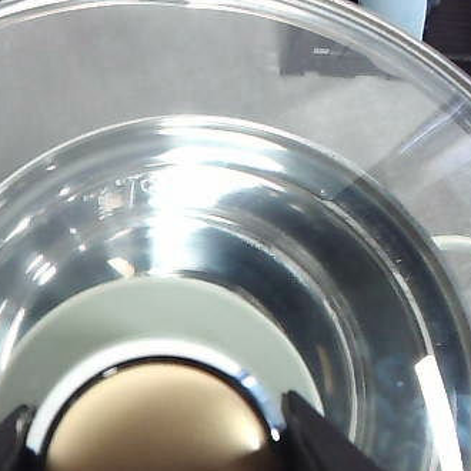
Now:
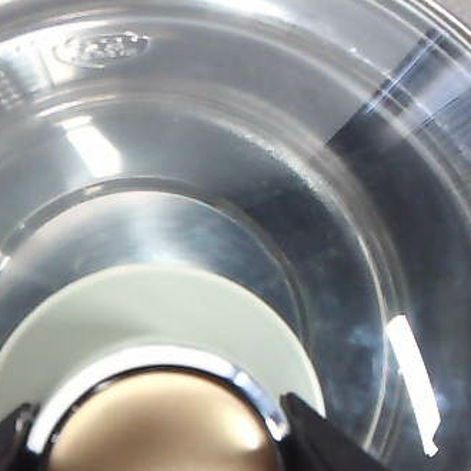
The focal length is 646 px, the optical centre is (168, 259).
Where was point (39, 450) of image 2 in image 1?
moved
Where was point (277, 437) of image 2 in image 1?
moved
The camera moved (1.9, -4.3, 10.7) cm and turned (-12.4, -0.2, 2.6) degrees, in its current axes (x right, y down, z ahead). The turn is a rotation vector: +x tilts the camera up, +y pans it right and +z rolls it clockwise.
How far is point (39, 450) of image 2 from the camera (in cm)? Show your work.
Match in image 1: it moved, so can't triangulate
Depth by eye ≈ 10.5 cm
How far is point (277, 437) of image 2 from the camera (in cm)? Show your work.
Match in image 1: it moved, so can't triangulate
Depth by eye ≈ 10.6 cm
